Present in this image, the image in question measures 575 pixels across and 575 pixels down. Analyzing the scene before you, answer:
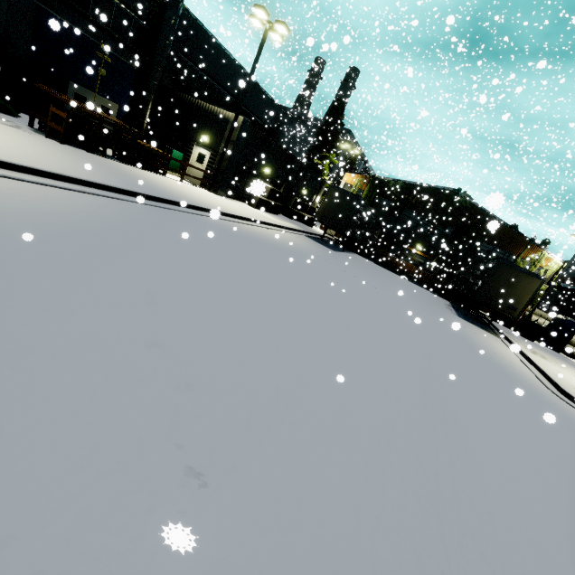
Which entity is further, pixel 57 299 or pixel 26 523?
pixel 57 299

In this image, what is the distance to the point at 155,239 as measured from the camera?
7.00m

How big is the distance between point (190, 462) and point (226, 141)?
18917 mm

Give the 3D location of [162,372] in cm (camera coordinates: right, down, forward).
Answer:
(-138, 93, 320)

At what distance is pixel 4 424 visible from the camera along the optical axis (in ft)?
6.83

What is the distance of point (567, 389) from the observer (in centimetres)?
1092

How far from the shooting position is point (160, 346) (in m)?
3.56

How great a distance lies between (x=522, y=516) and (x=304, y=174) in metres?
28.0

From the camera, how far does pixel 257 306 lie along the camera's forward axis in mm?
5951

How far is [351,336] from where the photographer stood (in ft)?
22.3

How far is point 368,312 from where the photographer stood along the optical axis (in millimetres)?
9584

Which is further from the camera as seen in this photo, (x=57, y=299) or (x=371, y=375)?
(x=371, y=375)

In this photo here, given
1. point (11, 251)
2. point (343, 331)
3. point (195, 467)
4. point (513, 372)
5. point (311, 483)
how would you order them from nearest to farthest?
point (195, 467) → point (311, 483) → point (11, 251) → point (343, 331) → point (513, 372)

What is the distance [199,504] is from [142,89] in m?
24.5

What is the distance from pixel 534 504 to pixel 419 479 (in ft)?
6.69

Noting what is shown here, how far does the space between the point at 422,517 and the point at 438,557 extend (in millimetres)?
343

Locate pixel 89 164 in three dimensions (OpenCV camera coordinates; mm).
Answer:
(-5155, -3185, 7538)

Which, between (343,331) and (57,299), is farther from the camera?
(343,331)

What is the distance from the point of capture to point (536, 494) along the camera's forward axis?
166 inches

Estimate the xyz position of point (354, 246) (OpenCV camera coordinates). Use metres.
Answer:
(8.11, -4.94, 34.72)

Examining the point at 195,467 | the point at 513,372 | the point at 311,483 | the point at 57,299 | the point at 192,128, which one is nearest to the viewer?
the point at 195,467

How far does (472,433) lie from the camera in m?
5.05

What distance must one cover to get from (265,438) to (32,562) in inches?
72.4
